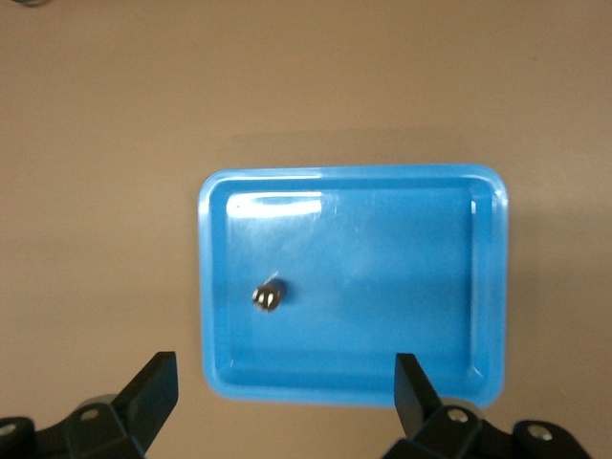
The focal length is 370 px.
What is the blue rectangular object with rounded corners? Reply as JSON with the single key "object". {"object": "tray"}
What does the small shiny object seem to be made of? Shiny metal
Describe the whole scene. A shallow blue tray with rounded corners sits on a plain tan surface, with a small shiny metallic object inside it, left of centre. Two black gripper fingers reach in from the bottom left and bottom right, and part of a dark object shows at the top left edge.
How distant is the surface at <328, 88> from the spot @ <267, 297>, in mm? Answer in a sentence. They're about 244 mm apart.
